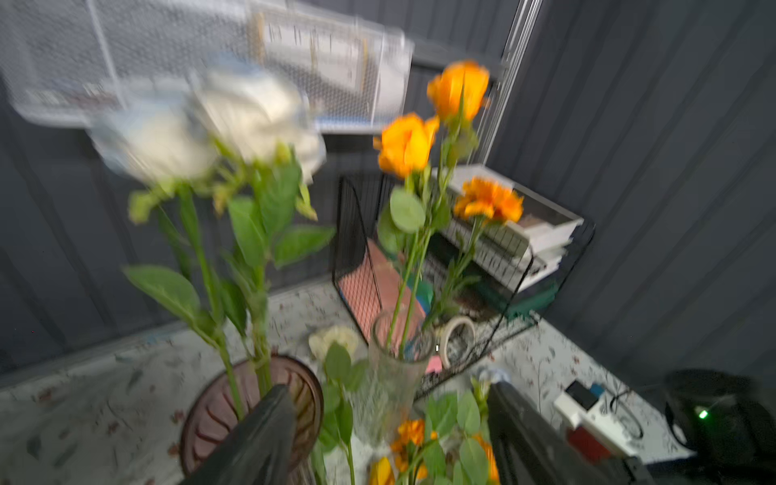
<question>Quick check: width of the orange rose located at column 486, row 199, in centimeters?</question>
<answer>3.7</answer>
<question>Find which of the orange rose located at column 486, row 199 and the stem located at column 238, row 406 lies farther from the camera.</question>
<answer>orange rose</answer>
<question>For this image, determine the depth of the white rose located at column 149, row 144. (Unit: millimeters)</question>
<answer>167</answer>
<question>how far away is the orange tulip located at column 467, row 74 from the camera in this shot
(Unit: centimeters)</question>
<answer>31.3</answer>
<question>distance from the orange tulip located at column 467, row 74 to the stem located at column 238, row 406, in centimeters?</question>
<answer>38.2</answer>
